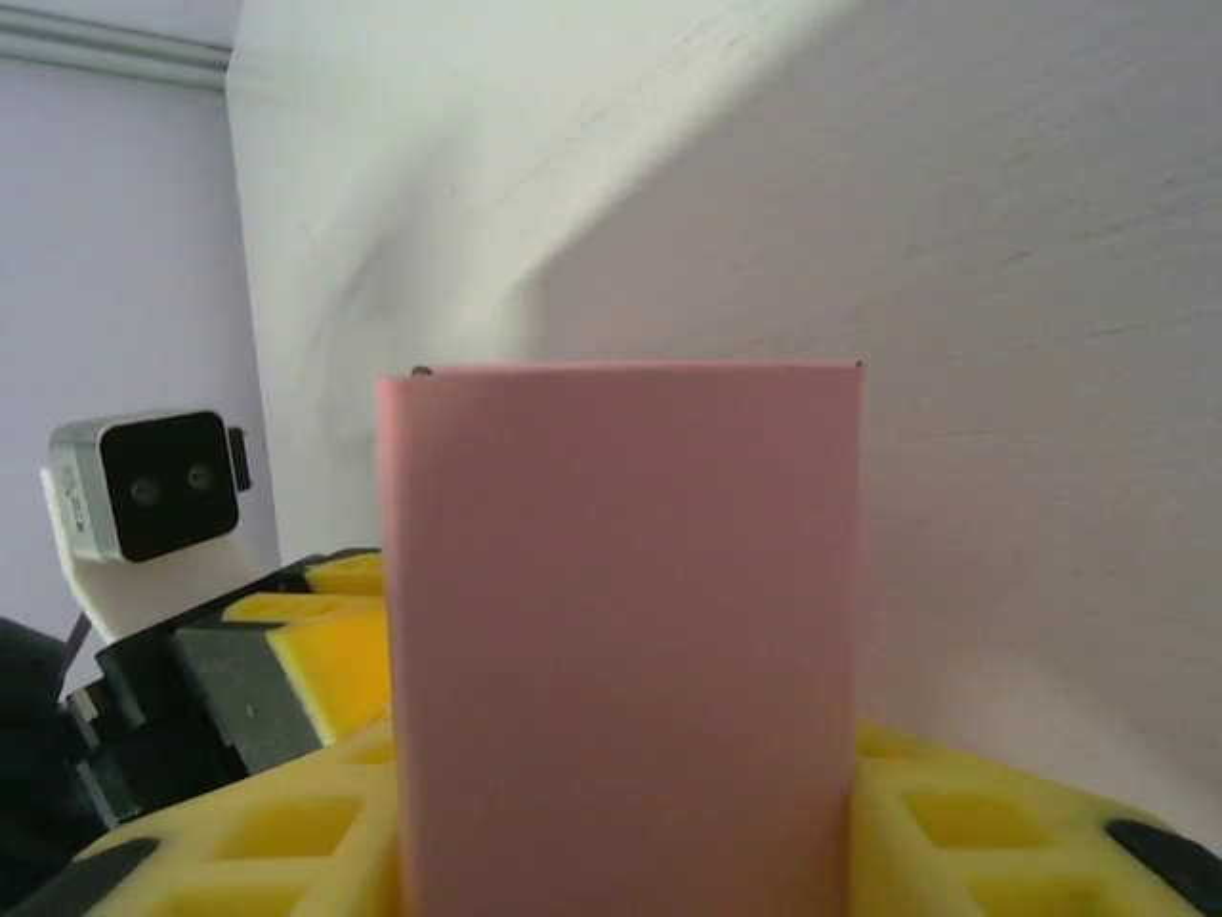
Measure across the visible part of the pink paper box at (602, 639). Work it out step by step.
True span ≈ 4.0 cm
Opposite edges: (392, 639), (850, 639)
Apparent span = 850 - 392 = 458 px
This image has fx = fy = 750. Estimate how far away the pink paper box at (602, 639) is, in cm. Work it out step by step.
Distance from the camera = focal length × true span / apparent span = 750 × 4.0 / 458 = 6.6 cm
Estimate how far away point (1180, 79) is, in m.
0.08
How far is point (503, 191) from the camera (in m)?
0.22
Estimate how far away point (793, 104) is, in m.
0.13
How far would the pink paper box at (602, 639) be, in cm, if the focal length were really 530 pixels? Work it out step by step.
Distance from the camera = focal length × true span / apparent span = 530 × 4.0 / 458 = 4.6 cm
